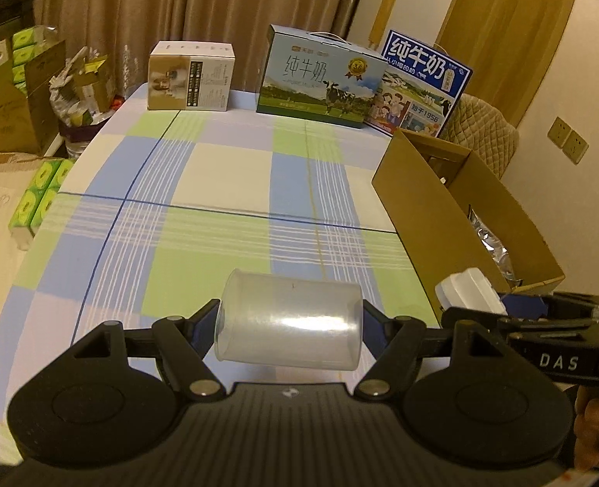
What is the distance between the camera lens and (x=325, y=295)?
14.3 centimetres

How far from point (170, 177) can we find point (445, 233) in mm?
412

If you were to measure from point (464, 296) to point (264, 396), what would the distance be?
0.160 meters

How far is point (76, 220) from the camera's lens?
1.028 ft

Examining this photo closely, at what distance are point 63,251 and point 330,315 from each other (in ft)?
1.139

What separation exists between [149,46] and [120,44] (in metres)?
0.172

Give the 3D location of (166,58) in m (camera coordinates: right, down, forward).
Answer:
(-0.261, -0.365, 0.445)

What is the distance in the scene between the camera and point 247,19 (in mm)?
1121

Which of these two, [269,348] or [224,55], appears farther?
[224,55]

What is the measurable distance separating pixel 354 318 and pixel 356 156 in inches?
20.57

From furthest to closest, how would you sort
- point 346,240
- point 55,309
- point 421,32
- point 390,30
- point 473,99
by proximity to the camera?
point 473,99 > point 421,32 > point 390,30 > point 346,240 > point 55,309

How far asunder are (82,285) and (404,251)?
0.456m

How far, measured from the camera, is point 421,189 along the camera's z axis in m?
0.401

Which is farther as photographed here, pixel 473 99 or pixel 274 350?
pixel 473 99

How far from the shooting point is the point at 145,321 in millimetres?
267

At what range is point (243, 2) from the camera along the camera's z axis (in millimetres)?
1031

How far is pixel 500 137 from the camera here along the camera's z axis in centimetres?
78.4

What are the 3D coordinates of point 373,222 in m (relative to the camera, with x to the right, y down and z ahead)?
(0.123, -0.034, 0.470)

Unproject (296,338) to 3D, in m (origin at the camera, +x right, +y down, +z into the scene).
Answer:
(-0.001, 0.044, 0.128)

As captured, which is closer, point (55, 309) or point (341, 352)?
point (341, 352)

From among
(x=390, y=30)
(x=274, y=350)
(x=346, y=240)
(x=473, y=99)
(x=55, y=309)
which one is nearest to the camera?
(x=274, y=350)

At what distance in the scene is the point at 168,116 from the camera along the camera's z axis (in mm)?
521

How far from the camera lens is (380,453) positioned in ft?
0.137
